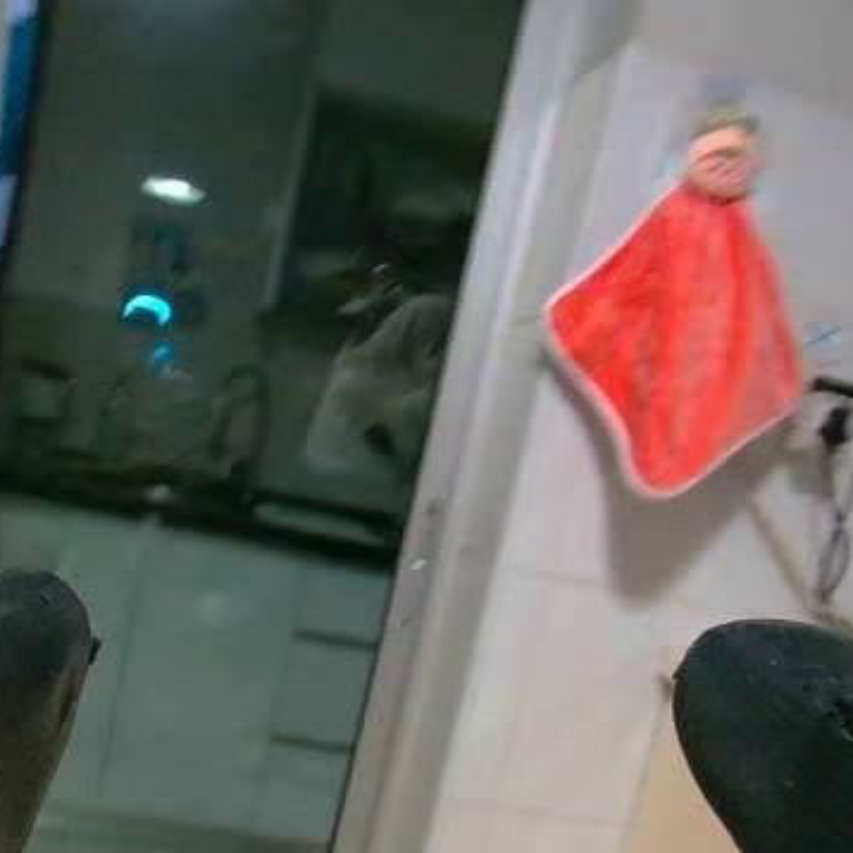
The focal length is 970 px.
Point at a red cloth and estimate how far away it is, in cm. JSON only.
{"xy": [687, 330], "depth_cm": 91.6}
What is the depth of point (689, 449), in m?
0.901
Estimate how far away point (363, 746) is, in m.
1.055
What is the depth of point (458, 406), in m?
1.015
